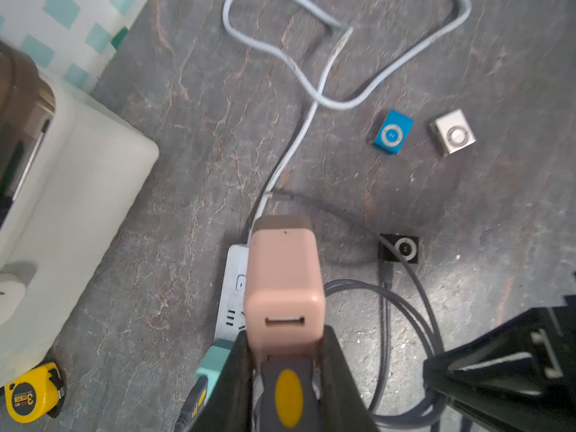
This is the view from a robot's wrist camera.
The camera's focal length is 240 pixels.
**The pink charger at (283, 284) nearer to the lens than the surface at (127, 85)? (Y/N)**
Y.

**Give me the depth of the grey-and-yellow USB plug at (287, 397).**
About 66 mm.

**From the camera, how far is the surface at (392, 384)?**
About 279 mm.

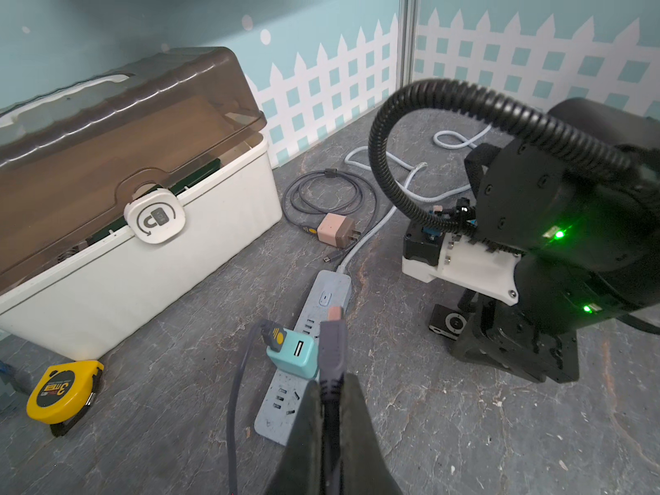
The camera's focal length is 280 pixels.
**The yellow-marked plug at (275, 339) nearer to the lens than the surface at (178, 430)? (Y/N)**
Y.

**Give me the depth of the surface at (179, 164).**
About 292 mm.

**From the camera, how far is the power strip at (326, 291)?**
About 332 mm.

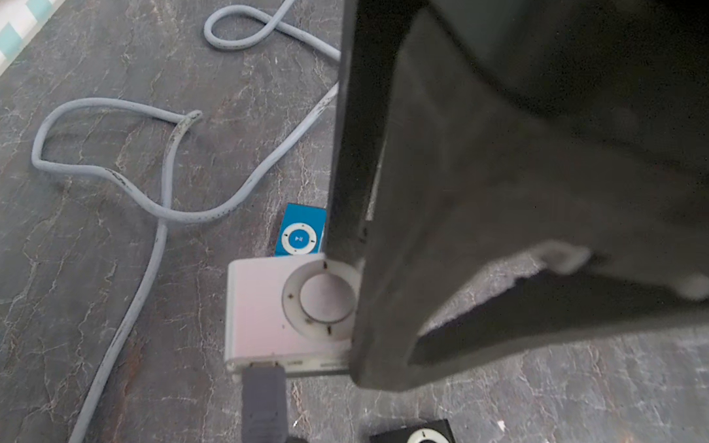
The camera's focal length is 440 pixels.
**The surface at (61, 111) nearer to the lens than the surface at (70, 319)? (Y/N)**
N.

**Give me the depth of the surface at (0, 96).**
About 365 mm.

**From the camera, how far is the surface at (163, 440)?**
About 230 mm.

